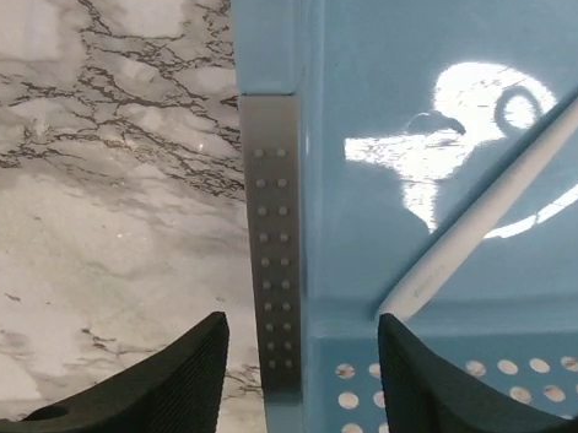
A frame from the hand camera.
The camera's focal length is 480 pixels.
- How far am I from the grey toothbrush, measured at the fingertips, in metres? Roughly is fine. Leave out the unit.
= 0.08
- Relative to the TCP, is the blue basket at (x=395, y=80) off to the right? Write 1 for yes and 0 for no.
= 1
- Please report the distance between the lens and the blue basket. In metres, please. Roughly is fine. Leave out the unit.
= 0.17
